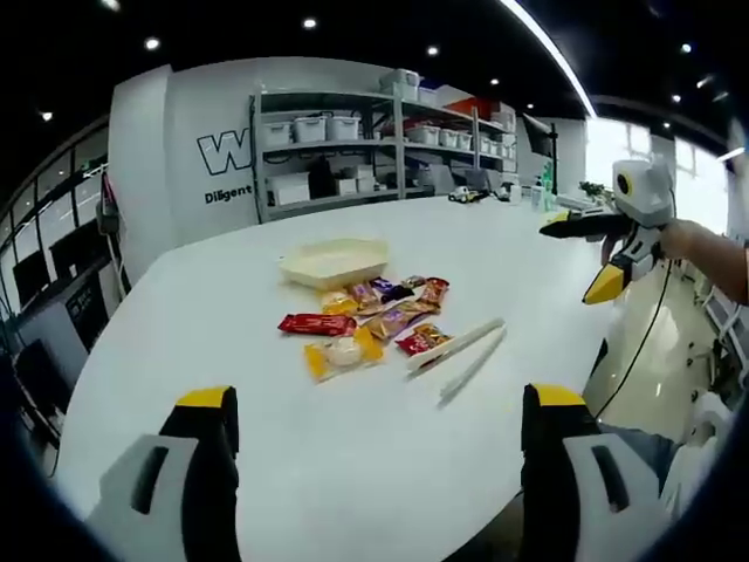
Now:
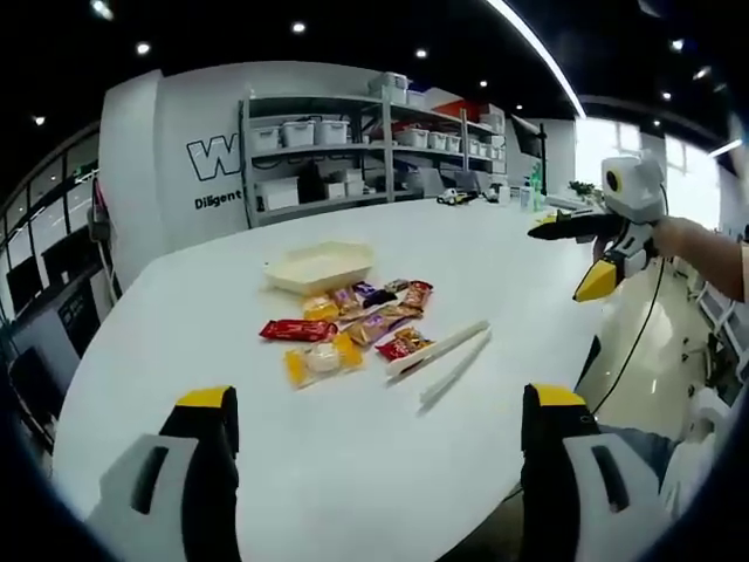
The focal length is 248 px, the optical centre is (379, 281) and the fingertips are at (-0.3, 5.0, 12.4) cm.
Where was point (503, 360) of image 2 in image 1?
[516, 358]
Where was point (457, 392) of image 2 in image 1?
[471, 390]
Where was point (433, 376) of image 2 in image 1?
[451, 372]
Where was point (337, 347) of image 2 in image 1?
[358, 341]
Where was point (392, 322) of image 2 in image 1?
[411, 317]
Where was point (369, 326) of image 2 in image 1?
[388, 320]
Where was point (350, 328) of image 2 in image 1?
[369, 322]
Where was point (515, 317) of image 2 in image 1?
[527, 316]
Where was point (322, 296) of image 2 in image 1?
[340, 291]
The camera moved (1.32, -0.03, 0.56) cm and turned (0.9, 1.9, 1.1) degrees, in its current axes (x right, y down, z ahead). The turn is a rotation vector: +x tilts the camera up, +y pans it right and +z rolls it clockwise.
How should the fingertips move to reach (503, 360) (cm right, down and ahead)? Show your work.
In image 1: (516, 358)
Lens distortion: too large to triangulate
Estimated depth ≈ 23.3 cm
Right of the camera ≈ 13.4 cm
Down from the camera ≈ 8.5 cm
Offset = (right, down, depth) - fingertips = (13.4, 8.5, 23.3) - (-0.3, 5.0, 12.4) = (13.7, 3.5, 10.9) cm
If I closed now, would that point be between the fingertips? no
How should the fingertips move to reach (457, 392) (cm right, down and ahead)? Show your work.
In image 1: (471, 390)
Lens distortion: too large to triangulate
Estimated depth ≈ 20.3 cm
Right of the camera ≈ 7.1 cm
Down from the camera ≈ 10.2 cm
Offset = (right, down, depth) - fingertips = (7.1, 10.2, 20.3) - (-0.3, 5.0, 12.4) = (7.4, 5.2, 7.9) cm
If I closed now, would that point be between the fingertips? no
